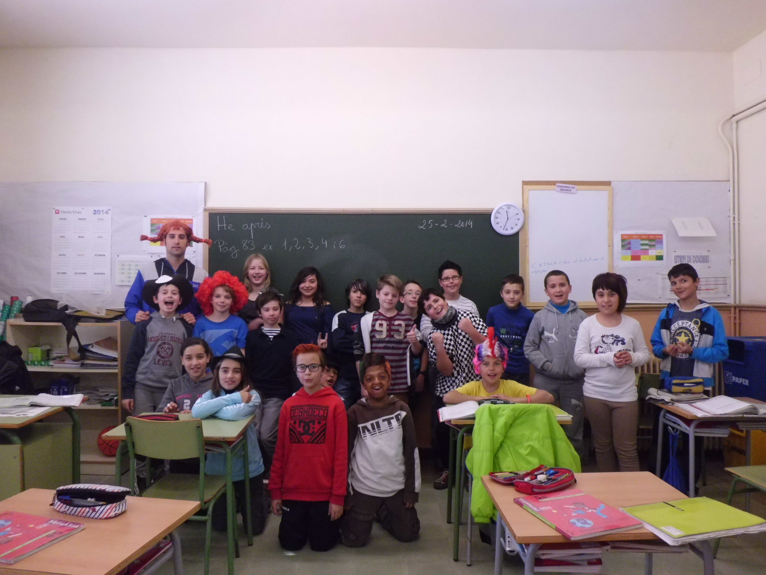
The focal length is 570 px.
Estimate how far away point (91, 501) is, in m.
1.702
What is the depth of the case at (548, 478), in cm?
199.7
